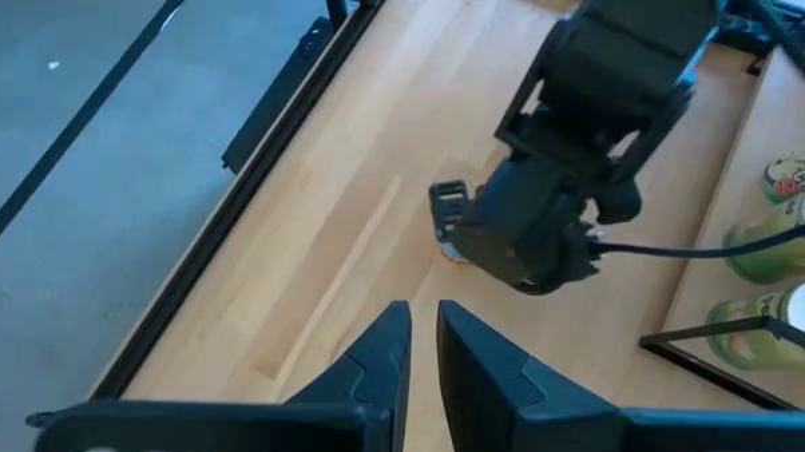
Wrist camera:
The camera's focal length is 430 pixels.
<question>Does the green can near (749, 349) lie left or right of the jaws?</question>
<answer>right</answer>
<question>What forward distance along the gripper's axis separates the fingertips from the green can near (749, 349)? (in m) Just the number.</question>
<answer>0.228</answer>
